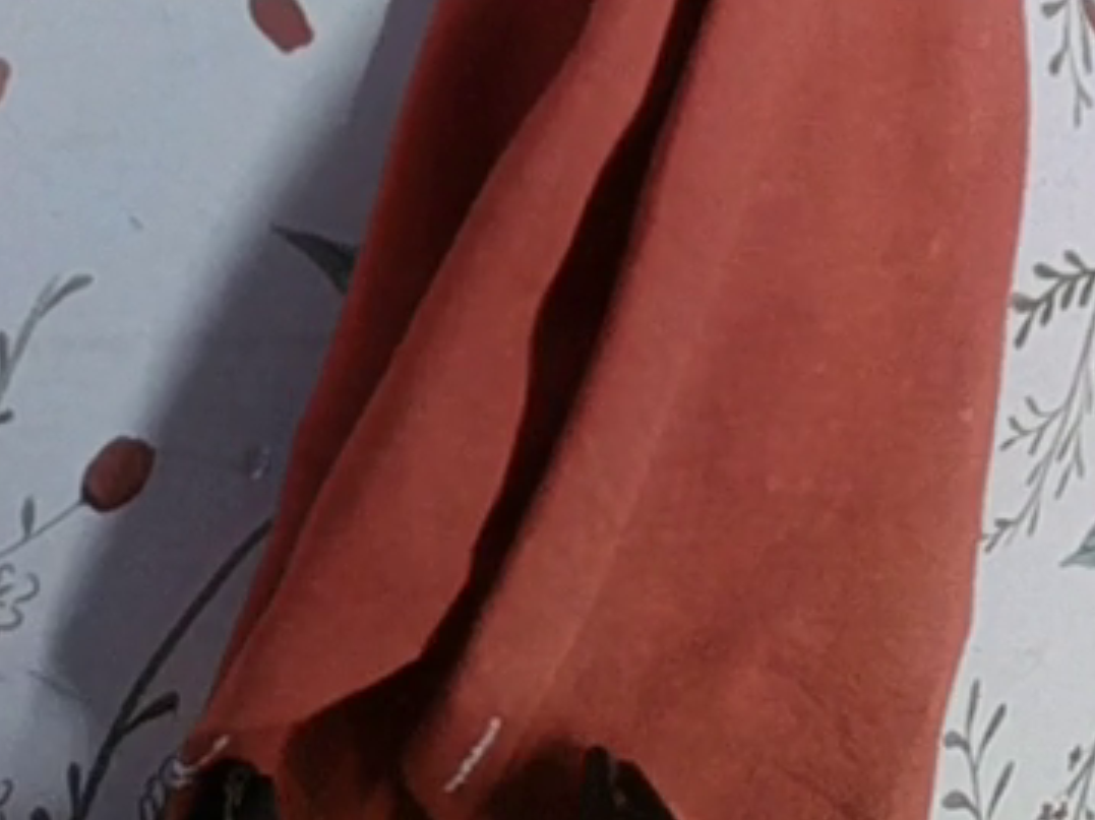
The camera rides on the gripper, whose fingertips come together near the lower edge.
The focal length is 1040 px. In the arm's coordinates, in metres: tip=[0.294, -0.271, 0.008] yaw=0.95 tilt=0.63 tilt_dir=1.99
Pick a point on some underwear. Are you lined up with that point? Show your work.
Underwear: pixel (675, 330)
Spot straight below the gripper: (427, 806)
Error right in the image ≈ 0.020 m
Error up in the image ≈ 0.046 m
Image right, in the arm's axes = (cos(yaw), sin(yaw)) = (cos(0.95), sin(0.95)) = (0.582, 0.813)
Image up, in the arm's axes = (-sin(yaw), cos(yaw)) = (-0.813, 0.582)
Move = error right × image right + error up × image up = 0.020 × (0.582, 0.813) + 0.046 × (-0.813, 0.582) = (-0.026, 0.043) m
Target = tip + move = (0.294, -0.271) + (-0.026, 0.043) = (0.268, -0.228) m
Length of the move = √((-0.026)² + 0.043²) = 0.050 m
Lined up (within 0.02 m)? 0.050 ≥ 0.02, so no
